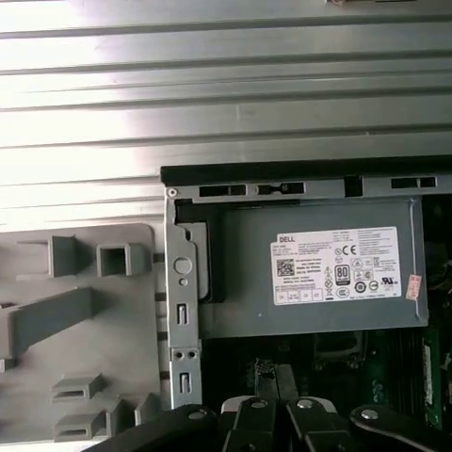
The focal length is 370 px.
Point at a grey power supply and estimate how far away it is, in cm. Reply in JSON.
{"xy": [314, 281], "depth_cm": 22.4}
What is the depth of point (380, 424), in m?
0.10
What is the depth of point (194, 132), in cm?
38.5
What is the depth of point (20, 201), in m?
0.38
